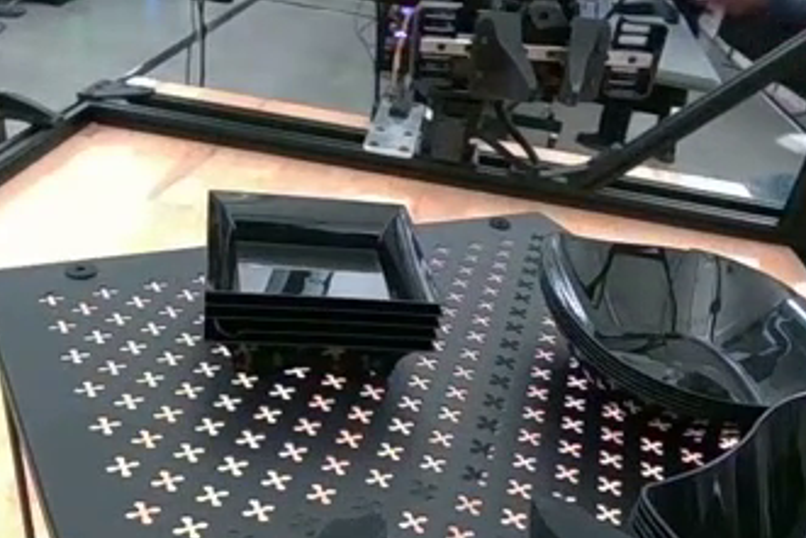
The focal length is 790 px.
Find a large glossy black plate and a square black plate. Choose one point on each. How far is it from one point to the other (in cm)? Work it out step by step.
Large glossy black plate: pixel (697, 334), depth ≈ 24.5 cm
Square black plate: pixel (308, 254), depth ≈ 24.6 cm
Gap across the image ≈ 12.4 cm
Depth gap = 24.6 − 24.5 = 0.1 cm
Straight-line distance = √(gap across the image² + depth gap²) = √(12.4² + 0.1²) = 12.4 cm
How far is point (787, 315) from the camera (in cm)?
22.8
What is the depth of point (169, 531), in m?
0.172
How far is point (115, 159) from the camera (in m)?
0.725
